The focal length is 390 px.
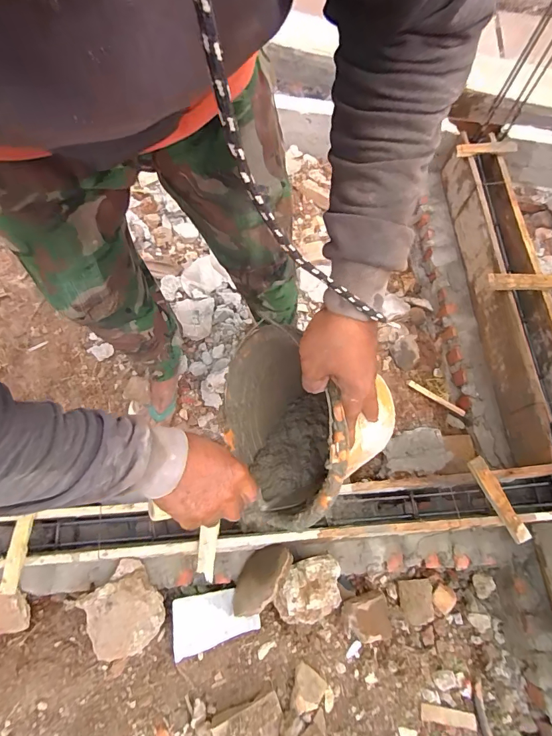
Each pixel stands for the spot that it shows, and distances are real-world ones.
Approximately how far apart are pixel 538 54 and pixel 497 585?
1642mm

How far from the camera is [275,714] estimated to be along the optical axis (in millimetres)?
821

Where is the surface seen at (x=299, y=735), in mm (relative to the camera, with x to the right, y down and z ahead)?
(49, 758, 800)

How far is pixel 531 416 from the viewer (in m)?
1.00

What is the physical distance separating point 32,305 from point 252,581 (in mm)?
934

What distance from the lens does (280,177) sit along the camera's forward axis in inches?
22.94

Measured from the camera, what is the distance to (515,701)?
0.92 meters

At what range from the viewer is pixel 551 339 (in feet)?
3.44

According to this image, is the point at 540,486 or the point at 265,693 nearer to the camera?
the point at 265,693

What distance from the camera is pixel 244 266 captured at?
713 mm

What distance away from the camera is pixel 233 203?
0.59 m

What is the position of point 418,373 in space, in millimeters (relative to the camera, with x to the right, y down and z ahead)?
(449, 18, 1225)

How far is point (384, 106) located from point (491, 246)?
1.04m

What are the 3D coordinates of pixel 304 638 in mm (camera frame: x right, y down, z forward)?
(71, 662, 949)

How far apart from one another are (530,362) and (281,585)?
835mm

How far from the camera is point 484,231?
1.21 m

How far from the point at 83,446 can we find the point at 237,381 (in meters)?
0.27

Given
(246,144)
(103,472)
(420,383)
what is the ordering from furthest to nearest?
1. (420,383)
2. (246,144)
3. (103,472)

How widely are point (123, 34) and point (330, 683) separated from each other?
116.7 cm

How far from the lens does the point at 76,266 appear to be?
0.58 meters

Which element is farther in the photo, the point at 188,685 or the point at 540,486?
the point at 540,486

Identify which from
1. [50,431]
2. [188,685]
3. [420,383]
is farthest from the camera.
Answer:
[420,383]

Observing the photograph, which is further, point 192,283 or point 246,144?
point 192,283
